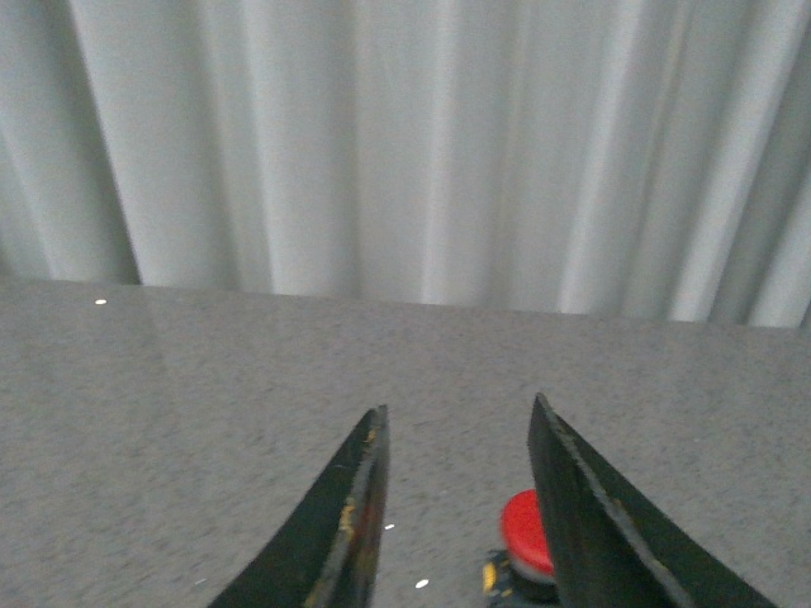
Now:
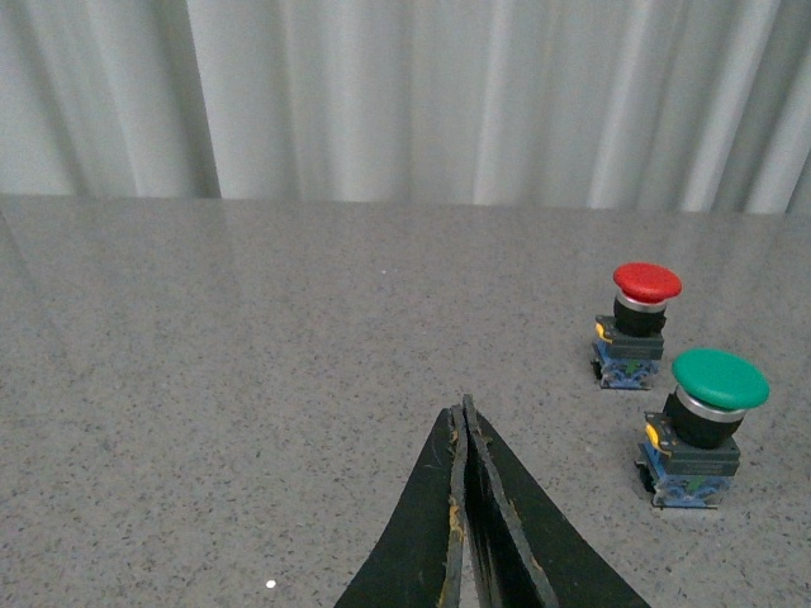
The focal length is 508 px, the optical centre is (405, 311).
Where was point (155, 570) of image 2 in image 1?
out of view
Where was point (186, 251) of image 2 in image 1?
[63, 358]
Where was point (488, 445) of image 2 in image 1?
on the gripper
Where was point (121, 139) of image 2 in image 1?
[32, 216]
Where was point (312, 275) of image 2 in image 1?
[188, 405]
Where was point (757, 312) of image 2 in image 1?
[746, 498]
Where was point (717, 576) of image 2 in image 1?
out of view
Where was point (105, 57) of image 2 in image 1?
[6, 131]
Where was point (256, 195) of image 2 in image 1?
[180, 281]
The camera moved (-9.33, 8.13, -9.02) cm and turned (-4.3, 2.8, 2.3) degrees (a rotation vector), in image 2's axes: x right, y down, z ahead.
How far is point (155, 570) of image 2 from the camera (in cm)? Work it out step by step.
Match in image 1: out of view, so can't triangulate
Depth ≈ 21.8 cm
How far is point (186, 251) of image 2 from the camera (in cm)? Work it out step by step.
Match in image 1: (63, 358)
Lens distortion: small
Without the rotation = (63, 358) rotated by (4.3, -2.8, -2.3) degrees = (29, 335)
Disparity in x = 29 - 186 = -157 px
Pixels from centre = 29 - 405 = -376 px
Depth = (focal length · move right - pixels from centre · move ahead) / disparity = (508 · (-9.33) - (-376) · (-9.02)) / (-157) = (-4739.64 - 3391.52) / (-157) = -8131.16 / (-157) = 51.8 cm
